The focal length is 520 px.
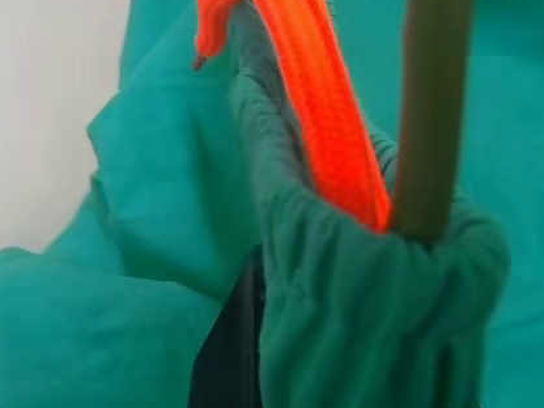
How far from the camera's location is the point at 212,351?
70mm

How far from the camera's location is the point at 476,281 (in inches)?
2.29

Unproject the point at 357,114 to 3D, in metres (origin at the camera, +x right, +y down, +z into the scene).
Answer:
(0.011, -0.011, 0.065)

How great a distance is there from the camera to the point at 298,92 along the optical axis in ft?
0.213

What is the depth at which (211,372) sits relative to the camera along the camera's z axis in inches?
2.64

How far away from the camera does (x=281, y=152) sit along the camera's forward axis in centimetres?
6.3

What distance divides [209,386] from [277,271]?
1.8cm

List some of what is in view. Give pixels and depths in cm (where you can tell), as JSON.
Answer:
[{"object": "orange drawstring", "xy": [327, 110], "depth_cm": 6.4}, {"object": "waistband", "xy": [366, 319]}]

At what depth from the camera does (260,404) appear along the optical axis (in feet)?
0.202

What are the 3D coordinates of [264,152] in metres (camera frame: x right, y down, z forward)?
(-0.001, -0.006, 0.064)

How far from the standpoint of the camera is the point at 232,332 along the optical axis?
69mm

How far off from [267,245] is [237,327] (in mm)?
14

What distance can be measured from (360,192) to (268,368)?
2.4cm

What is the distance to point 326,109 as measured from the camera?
64 millimetres
